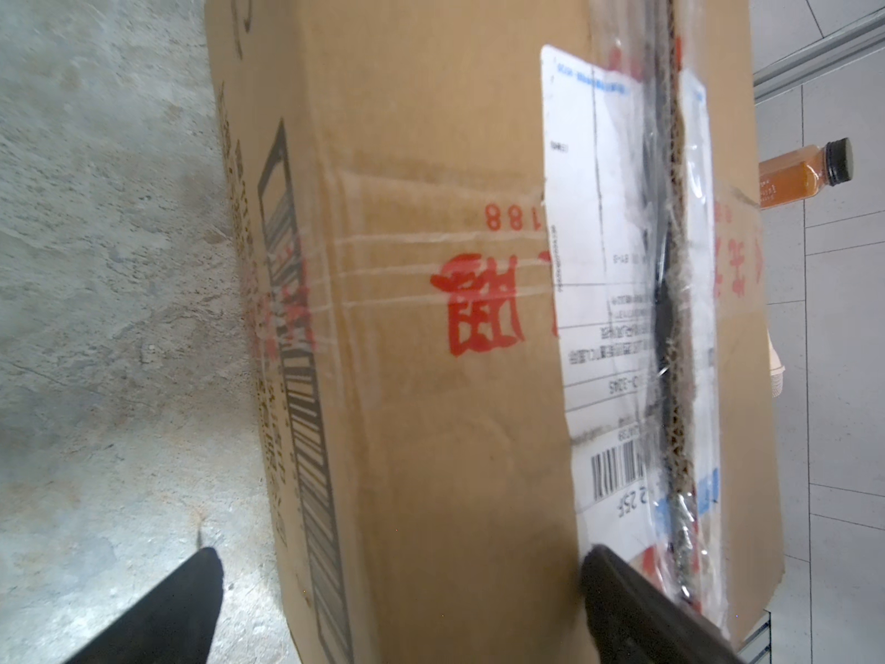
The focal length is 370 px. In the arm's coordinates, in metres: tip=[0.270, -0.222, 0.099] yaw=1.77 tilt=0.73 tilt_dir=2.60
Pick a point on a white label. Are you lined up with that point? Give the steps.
White label: pixel (604, 288)
Where the gripper would land if lowered vertically: (396, 569)
Gap right in the image: about 0.046 m
Gap up in the image: about 0.067 m
Image right, in the arm's axes = (cos(yaw), sin(yaw)) = (cos(1.77), sin(1.77)) = (-0.198, 0.980)
Image up, in the arm's axes = (-sin(yaw), cos(yaw)) = (-0.980, -0.198)
Move = gap right * image right + gap up * image up = 0.046 * (-0.198, 0.980) + 0.067 * (-0.980, -0.198) = (-0.075, 0.032) m
New position = tip + move = (0.270, -0.222) + (-0.075, 0.032) = (0.195, -0.190) m
Length of the move = sqrt((-0.075)^2 + 0.032^2) = 0.082 m
Lined up (within 0.02 m)? 0.082 >= 0.02, so no
